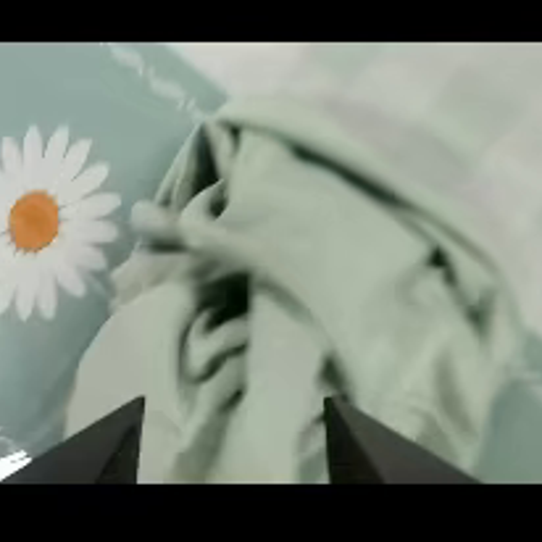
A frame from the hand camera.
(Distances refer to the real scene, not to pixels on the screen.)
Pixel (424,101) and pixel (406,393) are 15.8 centimeters apart.
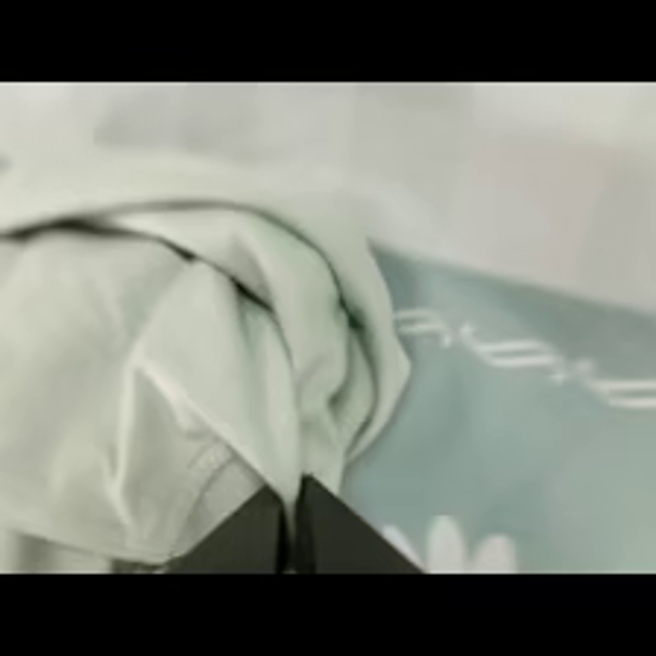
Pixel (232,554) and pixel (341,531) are 2.7 centimeters apart.
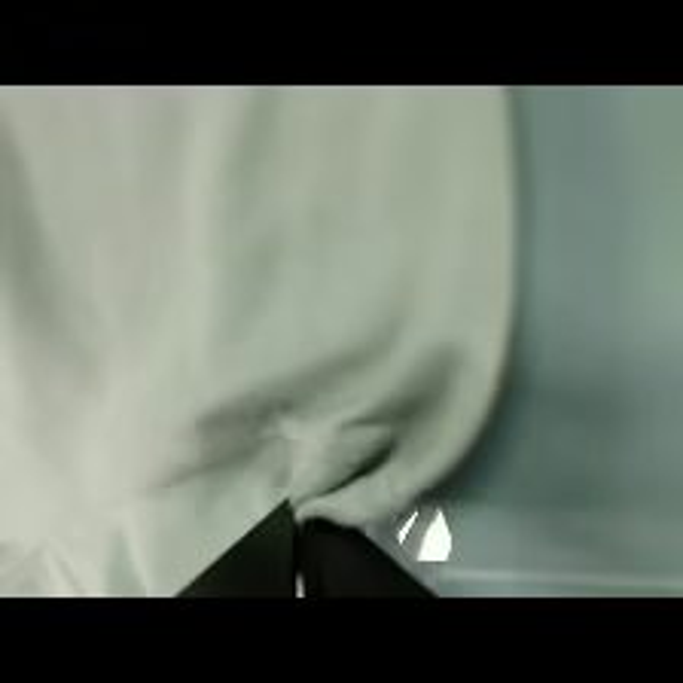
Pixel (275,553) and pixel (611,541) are 6.9 centimeters apart.
